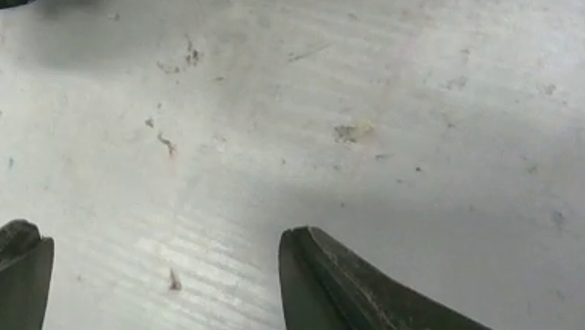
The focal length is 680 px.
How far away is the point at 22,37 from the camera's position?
0.232 meters

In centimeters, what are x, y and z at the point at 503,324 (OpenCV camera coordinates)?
(5.1, 4.0, 18.0)

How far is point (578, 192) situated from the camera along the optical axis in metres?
0.177

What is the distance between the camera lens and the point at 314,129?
19.8 cm

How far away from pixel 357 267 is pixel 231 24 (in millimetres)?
114

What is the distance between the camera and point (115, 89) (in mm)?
219

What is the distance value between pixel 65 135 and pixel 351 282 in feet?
0.486

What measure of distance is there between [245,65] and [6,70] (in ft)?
0.310

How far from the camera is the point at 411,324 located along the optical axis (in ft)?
0.298

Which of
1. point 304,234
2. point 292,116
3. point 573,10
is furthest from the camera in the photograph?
point 292,116

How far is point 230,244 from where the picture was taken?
0.203 metres

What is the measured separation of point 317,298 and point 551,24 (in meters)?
0.105

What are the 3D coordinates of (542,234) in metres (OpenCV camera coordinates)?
(0.060, 0.017, 0.178)

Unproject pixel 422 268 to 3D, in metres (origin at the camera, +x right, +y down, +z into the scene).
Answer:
(0.033, 0.027, 0.186)

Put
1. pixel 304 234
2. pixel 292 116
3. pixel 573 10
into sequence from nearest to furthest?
pixel 304 234 < pixel 573 10 < pixel 292 116

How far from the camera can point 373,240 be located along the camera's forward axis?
0.625 ft

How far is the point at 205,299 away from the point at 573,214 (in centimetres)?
10.2

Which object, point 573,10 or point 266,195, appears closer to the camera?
point 573,10

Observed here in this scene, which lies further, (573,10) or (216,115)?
(216,115)

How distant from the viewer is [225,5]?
20.8 cm

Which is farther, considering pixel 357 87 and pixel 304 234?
pixel 357 87

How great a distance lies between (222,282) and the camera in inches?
8.00

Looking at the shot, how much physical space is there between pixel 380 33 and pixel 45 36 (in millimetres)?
117
